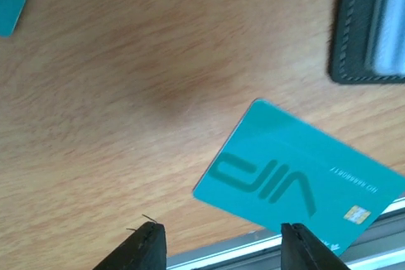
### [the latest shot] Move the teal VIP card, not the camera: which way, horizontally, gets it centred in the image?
left

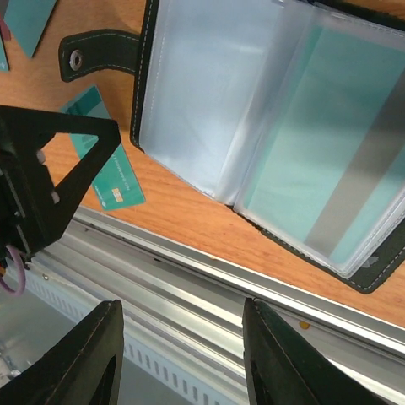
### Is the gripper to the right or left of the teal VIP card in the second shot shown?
right

